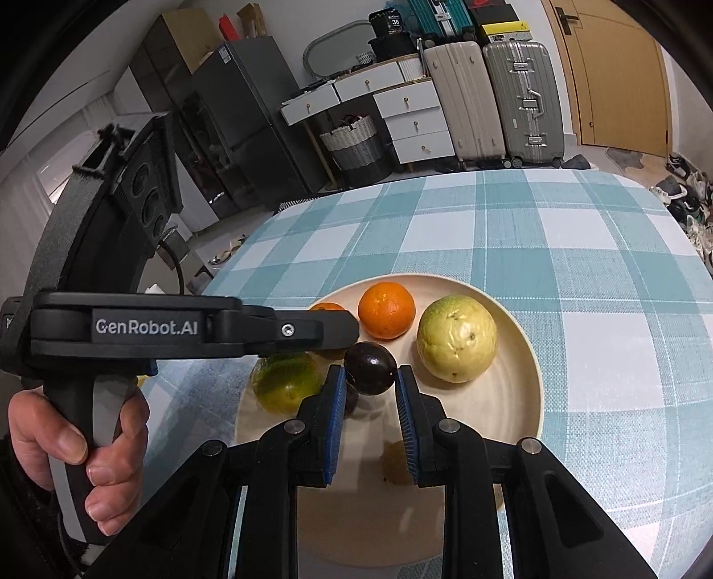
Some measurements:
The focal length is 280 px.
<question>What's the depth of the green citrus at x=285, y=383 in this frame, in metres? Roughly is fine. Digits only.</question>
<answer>0.16</answer>
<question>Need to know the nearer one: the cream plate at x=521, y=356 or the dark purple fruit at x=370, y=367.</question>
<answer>dark purple fruit</answer>
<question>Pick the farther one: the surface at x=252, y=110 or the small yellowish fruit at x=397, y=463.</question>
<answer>surface at x=252, y=110</answer>
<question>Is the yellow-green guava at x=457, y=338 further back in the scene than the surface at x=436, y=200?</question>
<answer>nope</answer>
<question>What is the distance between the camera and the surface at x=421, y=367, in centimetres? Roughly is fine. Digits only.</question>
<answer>18</answer>
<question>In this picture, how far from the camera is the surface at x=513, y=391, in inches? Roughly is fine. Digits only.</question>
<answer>6</answer>
